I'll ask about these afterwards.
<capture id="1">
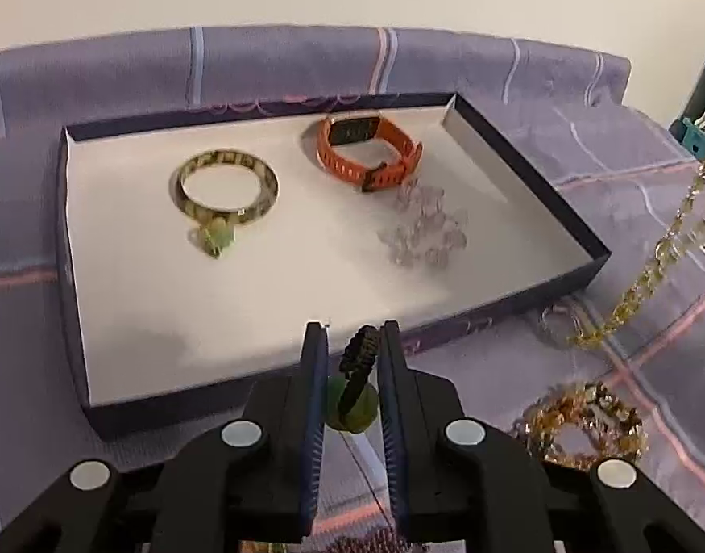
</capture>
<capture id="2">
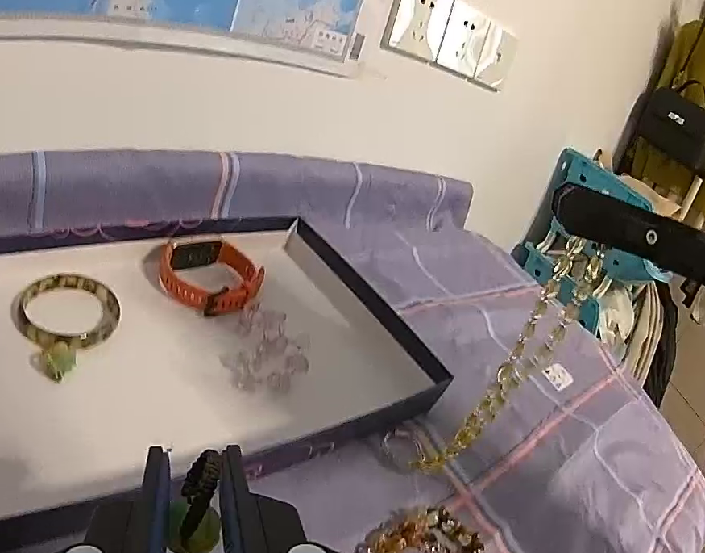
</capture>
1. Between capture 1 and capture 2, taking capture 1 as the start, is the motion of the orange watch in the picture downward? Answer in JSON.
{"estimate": "yes"}
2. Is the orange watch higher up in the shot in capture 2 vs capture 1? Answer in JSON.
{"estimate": "no"}
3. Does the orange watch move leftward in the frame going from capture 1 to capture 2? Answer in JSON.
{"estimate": "yes"}
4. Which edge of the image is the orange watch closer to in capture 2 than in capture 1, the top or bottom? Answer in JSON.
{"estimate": "bottom"}
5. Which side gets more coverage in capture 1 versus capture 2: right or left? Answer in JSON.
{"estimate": "left"}
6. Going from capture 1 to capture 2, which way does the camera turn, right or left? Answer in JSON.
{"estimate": "right"}
